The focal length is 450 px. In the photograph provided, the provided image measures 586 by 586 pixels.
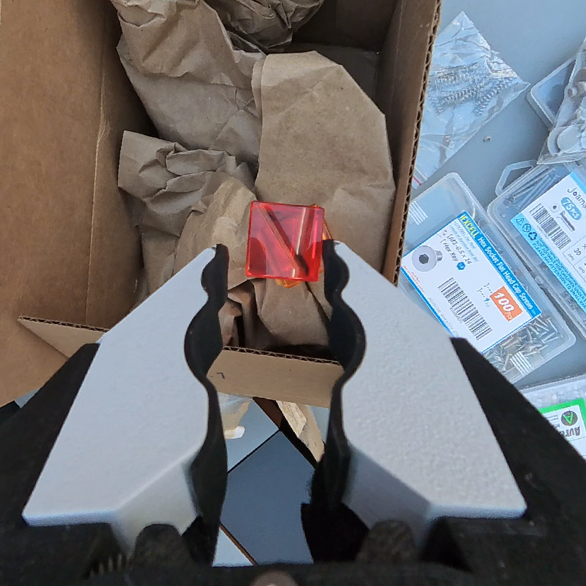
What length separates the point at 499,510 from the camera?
6.4cm

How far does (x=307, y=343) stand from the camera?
0.21 m

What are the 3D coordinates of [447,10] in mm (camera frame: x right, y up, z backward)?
(109, 200, -318)

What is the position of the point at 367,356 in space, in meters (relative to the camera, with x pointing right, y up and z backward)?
(0.015, -0.013, -0.091)

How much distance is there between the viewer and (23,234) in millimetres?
193

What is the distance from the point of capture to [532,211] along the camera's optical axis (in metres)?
0.31

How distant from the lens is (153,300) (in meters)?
0.11

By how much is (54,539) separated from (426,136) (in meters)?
0.33

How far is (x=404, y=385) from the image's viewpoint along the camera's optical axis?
0.276ft

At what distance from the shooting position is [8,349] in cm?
19.3

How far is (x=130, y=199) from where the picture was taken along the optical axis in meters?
0.29

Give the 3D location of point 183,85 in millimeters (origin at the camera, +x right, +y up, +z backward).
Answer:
(-63, 119, -254)

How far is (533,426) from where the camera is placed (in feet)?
0.25
